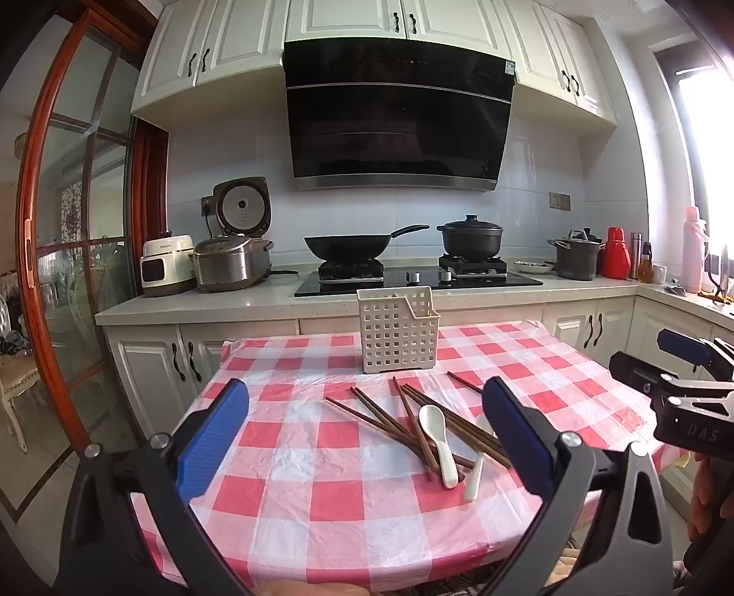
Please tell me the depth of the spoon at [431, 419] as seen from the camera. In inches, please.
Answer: 14.2 in
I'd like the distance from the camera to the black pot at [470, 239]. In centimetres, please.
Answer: 91.5 cm
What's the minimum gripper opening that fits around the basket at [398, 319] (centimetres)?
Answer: 14.4 cm
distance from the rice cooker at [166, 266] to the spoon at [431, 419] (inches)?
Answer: 39.8 in
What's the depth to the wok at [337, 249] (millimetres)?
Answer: 894 mm
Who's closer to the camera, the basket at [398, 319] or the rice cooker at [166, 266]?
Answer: the basket
